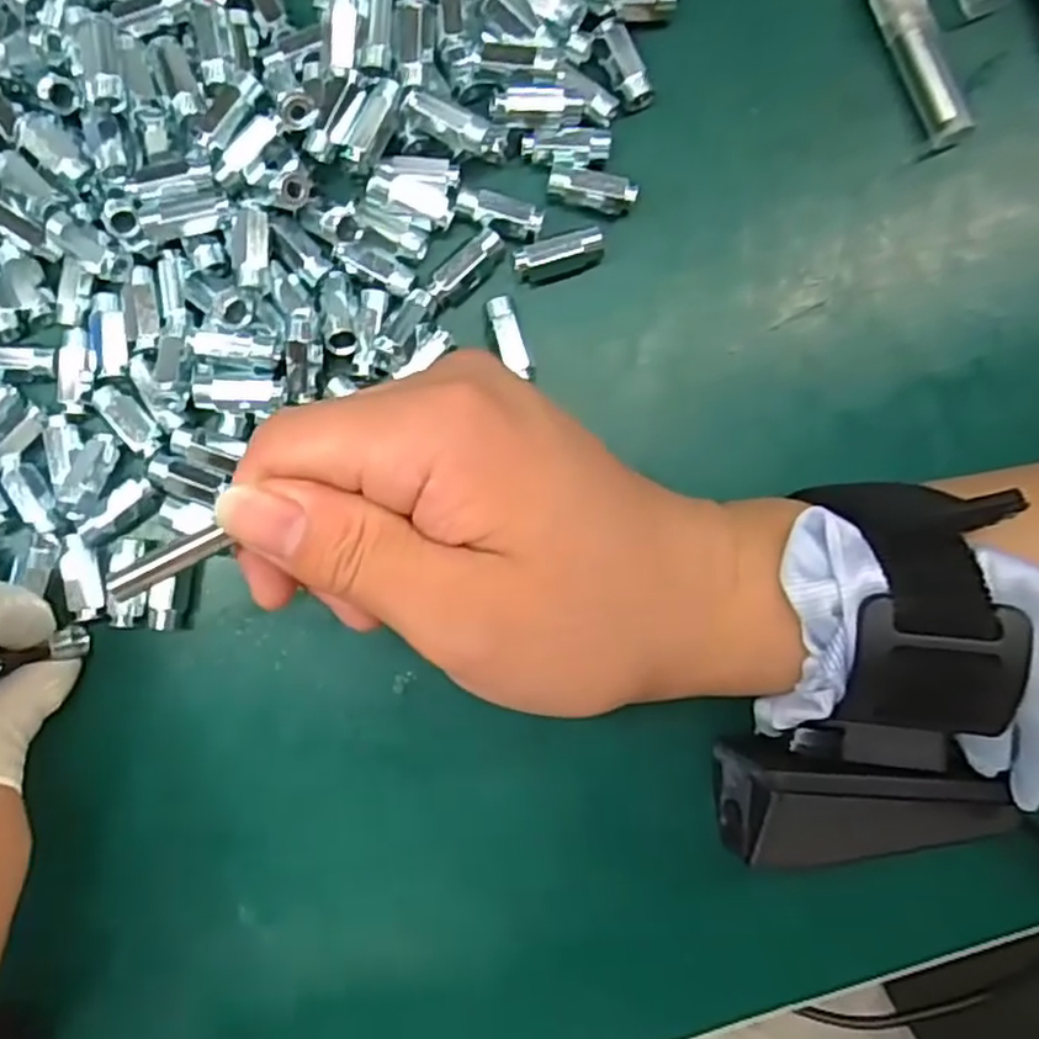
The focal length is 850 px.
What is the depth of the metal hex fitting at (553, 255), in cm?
26.2
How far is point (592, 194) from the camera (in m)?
0.257
